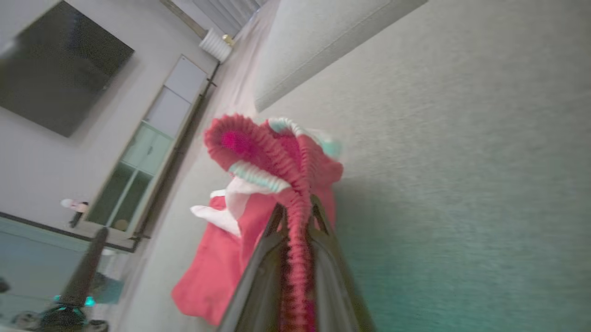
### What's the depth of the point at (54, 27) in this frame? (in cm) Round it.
192

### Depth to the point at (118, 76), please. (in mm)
2299

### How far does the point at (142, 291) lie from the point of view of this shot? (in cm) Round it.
47

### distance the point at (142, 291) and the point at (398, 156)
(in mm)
560

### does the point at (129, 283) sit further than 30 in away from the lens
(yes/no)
Yes.

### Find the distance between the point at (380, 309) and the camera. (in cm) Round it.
14

